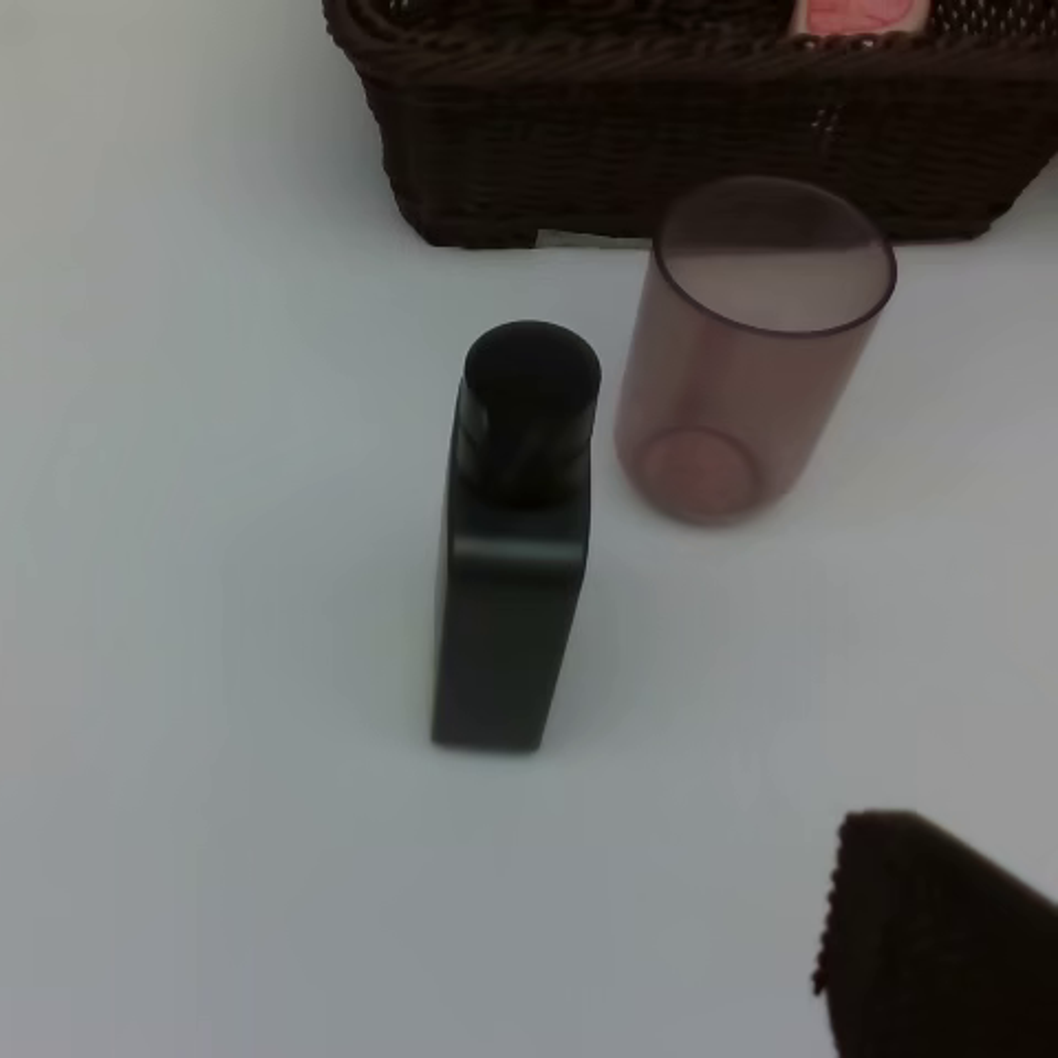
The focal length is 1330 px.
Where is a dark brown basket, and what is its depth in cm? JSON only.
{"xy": [532, 115], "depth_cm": 44.5}
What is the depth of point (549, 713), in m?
0.366
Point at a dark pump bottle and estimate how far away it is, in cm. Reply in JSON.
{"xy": [516, 474], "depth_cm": 30.6}
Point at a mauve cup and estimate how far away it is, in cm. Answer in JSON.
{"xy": [772, 281], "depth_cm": 40.0}
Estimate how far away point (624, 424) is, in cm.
43.2
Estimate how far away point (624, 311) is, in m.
0.492
